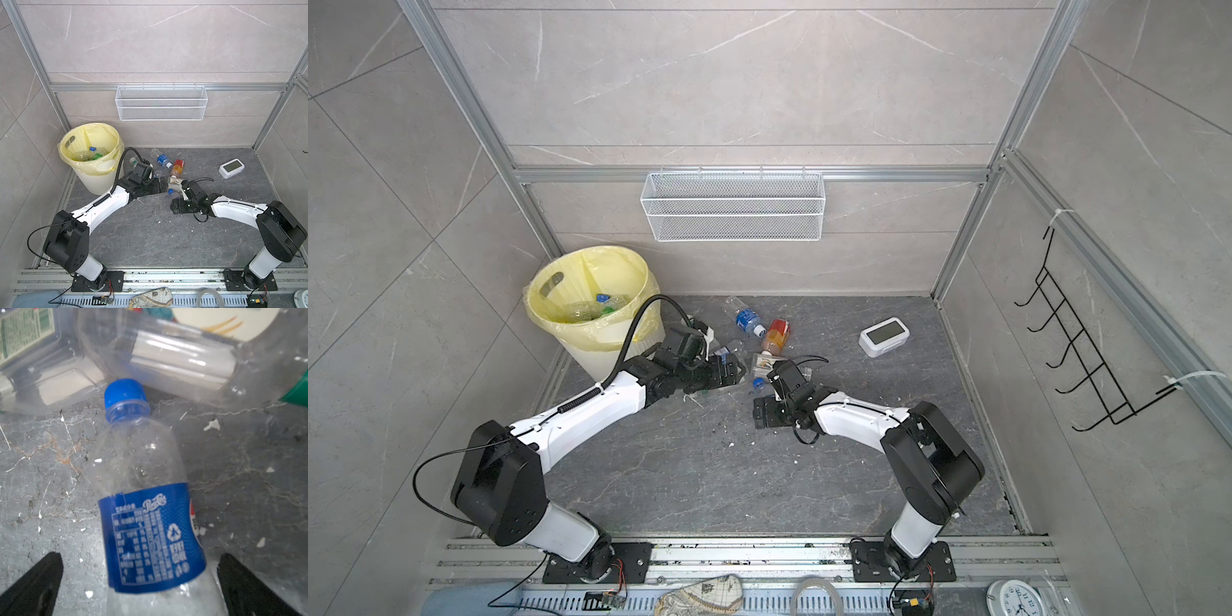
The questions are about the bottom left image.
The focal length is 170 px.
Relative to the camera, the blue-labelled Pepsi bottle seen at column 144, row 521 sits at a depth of 3.1 in.
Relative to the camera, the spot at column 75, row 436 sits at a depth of 6.3 in.
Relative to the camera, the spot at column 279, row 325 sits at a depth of 2.9 in.
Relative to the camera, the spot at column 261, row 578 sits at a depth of 4.7 in.
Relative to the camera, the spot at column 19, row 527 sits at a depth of 6.8 in.
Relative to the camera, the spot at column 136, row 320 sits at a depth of 3.1 in.
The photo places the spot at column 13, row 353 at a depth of 4.1 in.
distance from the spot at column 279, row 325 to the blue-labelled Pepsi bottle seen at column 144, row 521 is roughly 3.7 in
